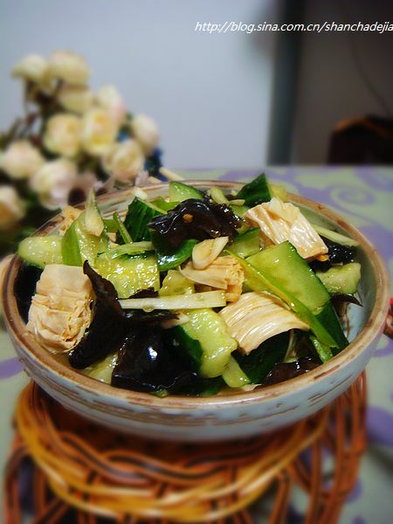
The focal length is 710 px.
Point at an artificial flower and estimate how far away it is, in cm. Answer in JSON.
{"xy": [54, 182], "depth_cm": 51.1}
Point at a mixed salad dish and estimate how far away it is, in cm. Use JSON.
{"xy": [190, 290], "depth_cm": 32.8}
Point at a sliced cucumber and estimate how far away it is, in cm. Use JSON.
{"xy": [287, 297], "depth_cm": 32.6}
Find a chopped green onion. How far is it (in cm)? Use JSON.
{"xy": [177, 301], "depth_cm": 31.6}
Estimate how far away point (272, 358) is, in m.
0.317
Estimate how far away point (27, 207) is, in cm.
50.0
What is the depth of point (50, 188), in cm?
51.0
